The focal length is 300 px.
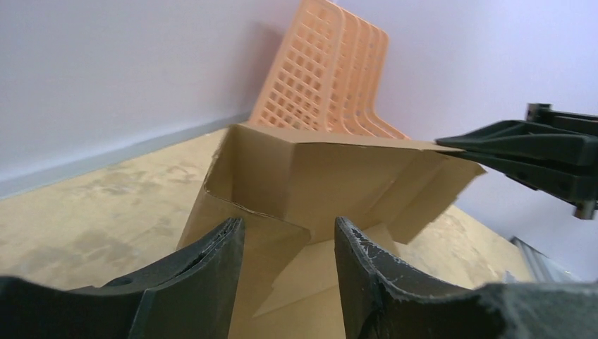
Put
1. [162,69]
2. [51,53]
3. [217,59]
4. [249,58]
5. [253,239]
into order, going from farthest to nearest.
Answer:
1. [249,58]
2. [217,59]
3. [162,69]
4. [51,53]
5. [253,239]

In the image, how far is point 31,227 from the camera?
27.4 cm

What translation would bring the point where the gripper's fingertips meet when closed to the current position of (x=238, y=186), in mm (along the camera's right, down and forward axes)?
(-33, -16, 42)

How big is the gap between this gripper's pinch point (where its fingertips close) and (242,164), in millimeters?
54

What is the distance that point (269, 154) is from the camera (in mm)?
174

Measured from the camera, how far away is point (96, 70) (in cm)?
33.1

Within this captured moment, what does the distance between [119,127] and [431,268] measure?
536mm

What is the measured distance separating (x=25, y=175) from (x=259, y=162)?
12.24 inches

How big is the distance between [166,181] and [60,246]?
144 millimetres

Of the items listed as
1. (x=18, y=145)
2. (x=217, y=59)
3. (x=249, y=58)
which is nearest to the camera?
(x=18, y=145)

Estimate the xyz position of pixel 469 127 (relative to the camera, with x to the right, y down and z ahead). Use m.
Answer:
(0.416, -0.113, 0.756)

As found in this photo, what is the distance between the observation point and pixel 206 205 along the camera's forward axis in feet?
0.523

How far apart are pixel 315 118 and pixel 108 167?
32.9 cm

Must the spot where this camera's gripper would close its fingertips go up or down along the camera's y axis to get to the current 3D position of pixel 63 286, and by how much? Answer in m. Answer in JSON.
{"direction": "down", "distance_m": 0.069}

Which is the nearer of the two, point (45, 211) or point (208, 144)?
point (45, 211)

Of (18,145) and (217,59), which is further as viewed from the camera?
(217,59)

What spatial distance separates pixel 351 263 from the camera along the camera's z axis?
98mm

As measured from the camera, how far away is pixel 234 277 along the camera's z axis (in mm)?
123

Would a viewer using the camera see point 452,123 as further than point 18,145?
Yes

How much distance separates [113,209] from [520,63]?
828 millimetres

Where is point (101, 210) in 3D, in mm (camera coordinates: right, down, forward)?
(-216, 40, 321)

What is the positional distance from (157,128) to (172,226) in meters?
0.199

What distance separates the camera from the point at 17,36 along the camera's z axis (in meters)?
0.255

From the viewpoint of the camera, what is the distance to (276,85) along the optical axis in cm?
56.5

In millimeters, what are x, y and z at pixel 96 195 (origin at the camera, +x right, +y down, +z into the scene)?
(-229, 25, 332)

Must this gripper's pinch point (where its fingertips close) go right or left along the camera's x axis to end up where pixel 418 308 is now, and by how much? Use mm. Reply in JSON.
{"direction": "right", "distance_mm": 25}

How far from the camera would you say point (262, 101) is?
1.924 feet
